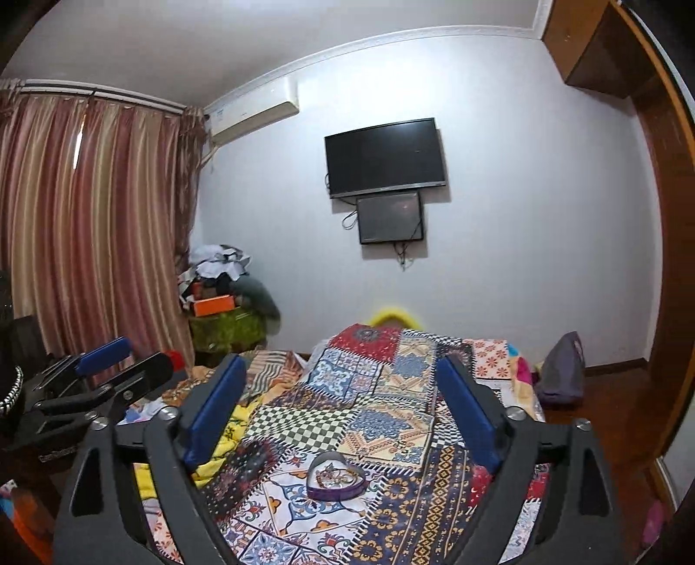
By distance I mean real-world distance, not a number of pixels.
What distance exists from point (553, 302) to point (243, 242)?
2264 millimetres

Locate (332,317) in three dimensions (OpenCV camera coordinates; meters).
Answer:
(-0.046, 0.211, 1.847)

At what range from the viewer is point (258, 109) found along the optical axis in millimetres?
1650

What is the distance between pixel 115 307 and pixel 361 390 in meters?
1.71

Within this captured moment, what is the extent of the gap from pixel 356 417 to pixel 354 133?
1573mm

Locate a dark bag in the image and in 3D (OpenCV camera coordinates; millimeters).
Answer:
(560, 370), at (1238, 462, 1060)

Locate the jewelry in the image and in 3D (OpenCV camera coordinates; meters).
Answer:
(335,473), at (-0.007, 0.317, 0.379)

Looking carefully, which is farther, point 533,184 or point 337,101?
point 337,101

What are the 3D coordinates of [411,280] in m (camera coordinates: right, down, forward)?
(0.439, -0.039, 1.600)

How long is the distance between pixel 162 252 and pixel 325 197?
1.32 m

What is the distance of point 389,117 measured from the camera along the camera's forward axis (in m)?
1.45

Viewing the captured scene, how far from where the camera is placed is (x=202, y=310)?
159.9 cm

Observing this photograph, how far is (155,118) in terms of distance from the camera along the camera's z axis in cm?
157.7

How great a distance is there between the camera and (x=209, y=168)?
207.5cm

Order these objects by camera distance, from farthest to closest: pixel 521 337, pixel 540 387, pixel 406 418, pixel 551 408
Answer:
pixel 521 337 → pixel 540 387 → pixel 551 408 → pixel 406 418

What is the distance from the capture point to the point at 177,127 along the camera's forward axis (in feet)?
5.88

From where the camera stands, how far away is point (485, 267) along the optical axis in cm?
140.6

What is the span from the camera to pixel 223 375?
10.1cm

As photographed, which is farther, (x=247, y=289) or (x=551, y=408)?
(x=247, y=289)
